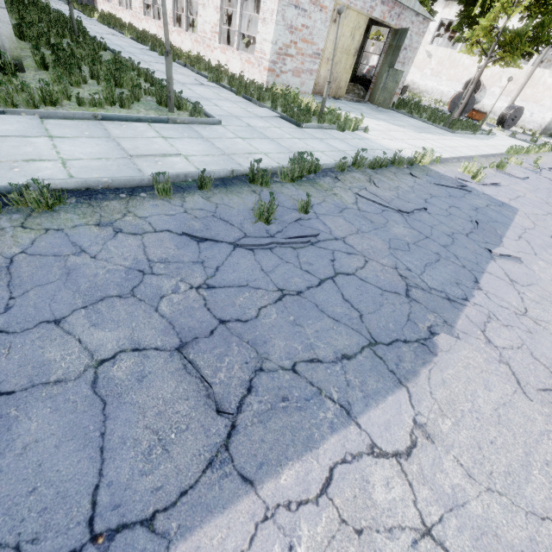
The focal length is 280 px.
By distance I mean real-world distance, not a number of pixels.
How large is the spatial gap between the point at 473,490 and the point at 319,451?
1162 mm

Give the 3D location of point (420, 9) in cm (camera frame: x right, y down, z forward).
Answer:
(875, -1612, 1672)

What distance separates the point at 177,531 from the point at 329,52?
19.5 meters

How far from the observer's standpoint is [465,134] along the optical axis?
17.6 metres

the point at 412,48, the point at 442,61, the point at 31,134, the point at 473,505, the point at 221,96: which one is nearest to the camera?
the point at 473,505

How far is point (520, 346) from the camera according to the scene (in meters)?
3.35

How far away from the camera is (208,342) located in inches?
95.9

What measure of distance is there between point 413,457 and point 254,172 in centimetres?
506

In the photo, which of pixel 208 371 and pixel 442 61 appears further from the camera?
pixel 442 61

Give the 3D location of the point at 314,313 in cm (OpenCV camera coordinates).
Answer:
(42, 41, 303)

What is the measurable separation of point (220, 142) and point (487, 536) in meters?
7.34

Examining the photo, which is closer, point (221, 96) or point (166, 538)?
point (166, 538)

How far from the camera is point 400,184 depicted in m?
7.13

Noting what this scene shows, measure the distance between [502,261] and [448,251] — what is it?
1098 mm

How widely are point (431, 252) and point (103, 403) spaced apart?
4.90 m

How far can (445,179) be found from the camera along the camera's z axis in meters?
8.30

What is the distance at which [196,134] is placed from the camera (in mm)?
6668

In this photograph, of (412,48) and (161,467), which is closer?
(161,467)

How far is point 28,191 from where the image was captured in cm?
326

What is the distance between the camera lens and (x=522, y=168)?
1273 centimetres

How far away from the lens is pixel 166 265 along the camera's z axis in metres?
3.10

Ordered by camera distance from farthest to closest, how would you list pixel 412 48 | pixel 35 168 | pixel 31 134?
pixel 412 48 > pixel 31 134 > pixel 35 168

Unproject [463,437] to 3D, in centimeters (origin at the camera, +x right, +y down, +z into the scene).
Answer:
(156, 135, 230)
